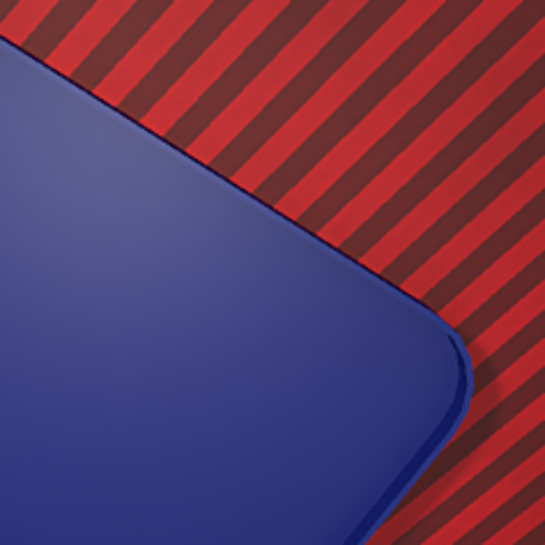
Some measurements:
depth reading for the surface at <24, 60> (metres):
0.24
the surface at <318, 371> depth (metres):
0.29
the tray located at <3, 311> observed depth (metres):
0.27
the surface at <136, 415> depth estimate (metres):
0.28
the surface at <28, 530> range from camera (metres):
0.29
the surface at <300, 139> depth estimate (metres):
0.27
